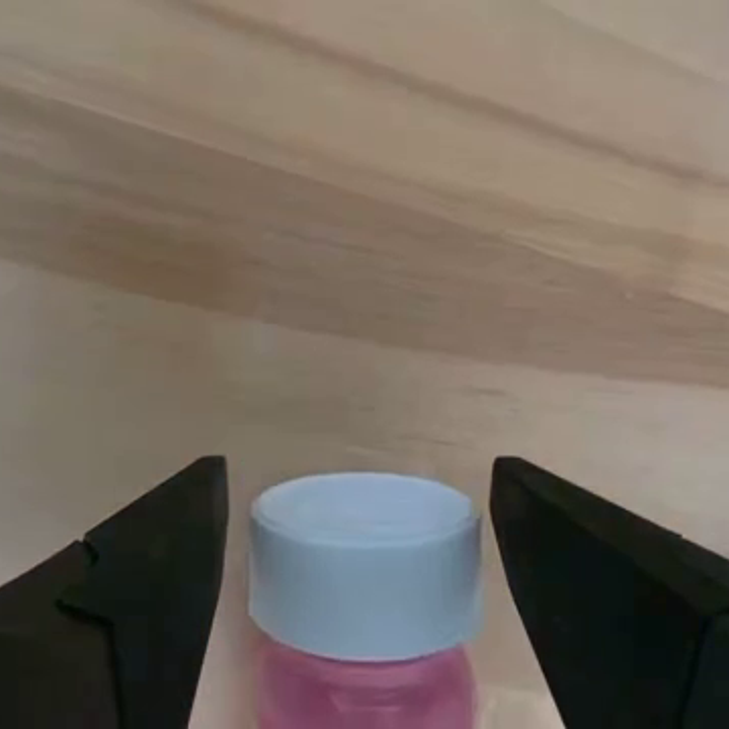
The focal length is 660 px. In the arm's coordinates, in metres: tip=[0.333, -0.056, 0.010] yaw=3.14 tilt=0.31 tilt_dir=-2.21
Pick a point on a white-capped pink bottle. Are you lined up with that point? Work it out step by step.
White-capped pink bottle: at (365, 588)
Spot straight below the gripper: (366, 479)
Offset right in the image ≈ -0.005 m
Offset up in the image ≈ -0.011 m
Image right, in the arm's axes = (cos(yaw), sin(yaw)) = (cos(3.14), sin(3.14)) = (-1.000, 0.002)
Image up, in the arm's axes = (-sin(yaw), cos(yaw)) = (-0.002, -1.000)
Move = offset right * image right + offset up * image up = -0.005 * (-1.000, 0.002) + (-0.011) * (-0.002, -1.000) = (0.005, 0.011) m
Target = tip + move = (0.333, -0.056) + (0.005, 0.011) = (0.338, -0.045) m
Distance to move = sqrt(0.005^2 + 0.011^2) = 0.012 m
Lined up (within 0.02 m)? 0.012 < 0.02, so yes
